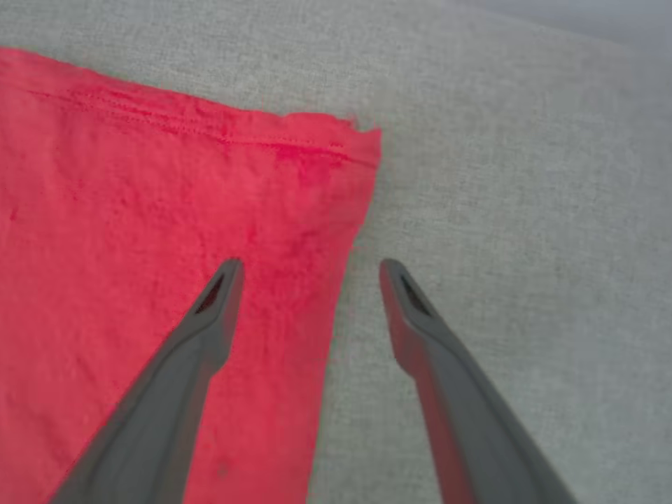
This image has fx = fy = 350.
From where this photo was taken, how far away is the point at (x=458, y=170)? Round it.
18 cm
From where this photo was taken, how far away is the cushion at (x=586, y=150)? Round it.
19 cm
From where this photo was taken, how far away is the point at (x=228, y=147)? Round it.
17 cm
From where this photo was taken, how far away is the point at (x=523, y=77)? Round it.
19 cm
From where this photo was taken, how far away is the point at (x=429, y=74)? Round it.
18 cm
